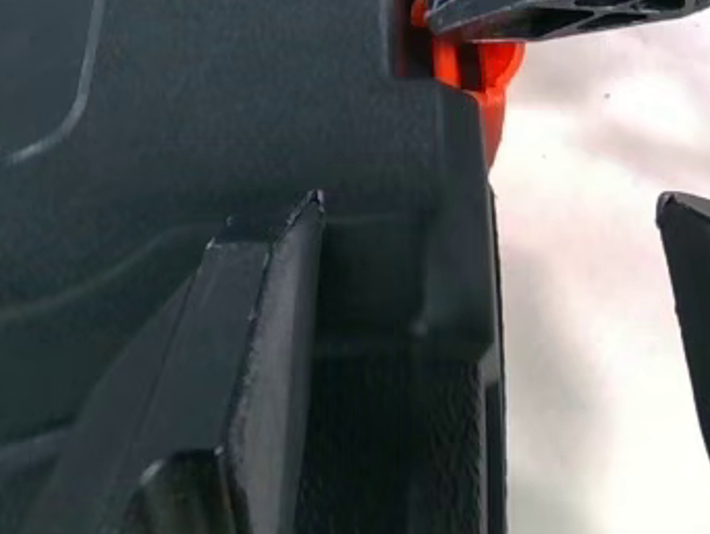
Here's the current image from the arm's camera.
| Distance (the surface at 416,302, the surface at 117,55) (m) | 0.054 |
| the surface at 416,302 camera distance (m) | 0.100 |
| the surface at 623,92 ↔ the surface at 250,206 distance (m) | 0.109 |
